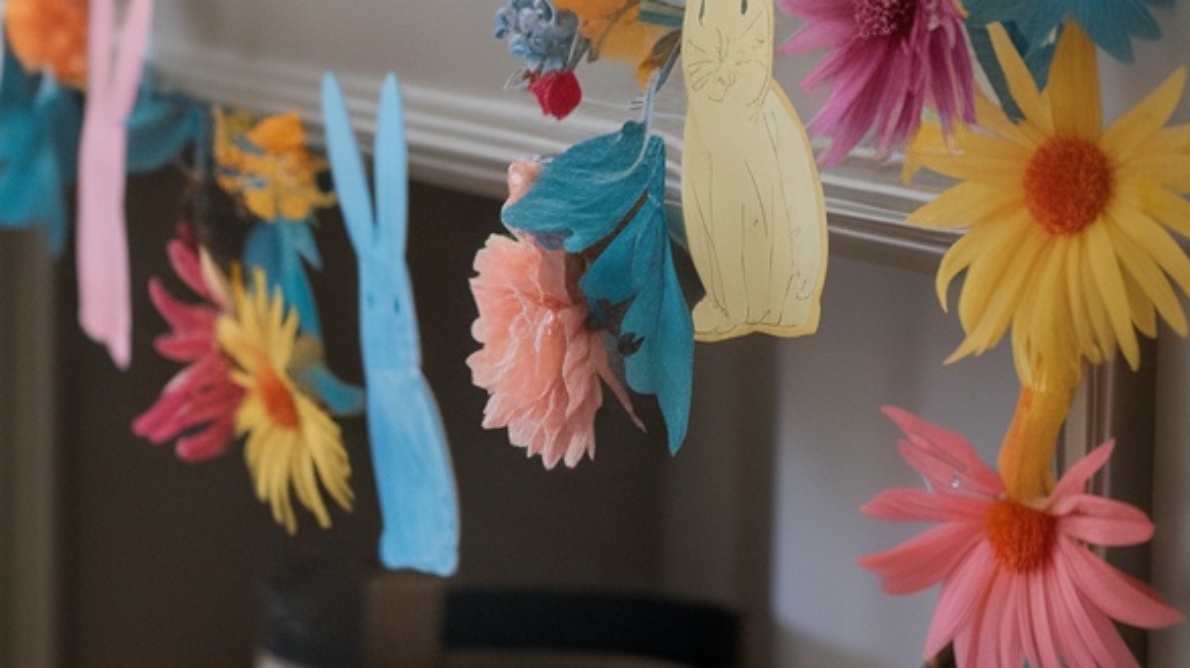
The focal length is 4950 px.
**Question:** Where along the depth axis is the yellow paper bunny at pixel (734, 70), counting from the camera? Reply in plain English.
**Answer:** The yellow paper bunny at pixel (734, 70) lies at roughly 2.11 meters from the camera.

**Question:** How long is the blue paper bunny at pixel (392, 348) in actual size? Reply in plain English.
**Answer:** End to end, the blue paper bunny at pixel (392, 348) spans about 0.24 meters.

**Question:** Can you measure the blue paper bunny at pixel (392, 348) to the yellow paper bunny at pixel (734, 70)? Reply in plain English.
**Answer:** Measured in 3D, the distance from the blue paper bunny at pixel (392, 348) to the yellow paper bunny at pixel (734, 70) is 0.35 meters.

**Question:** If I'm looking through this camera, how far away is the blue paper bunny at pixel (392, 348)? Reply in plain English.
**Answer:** The depth of the blue paper bunny at pixel (392, 348) is 2.40 meters.

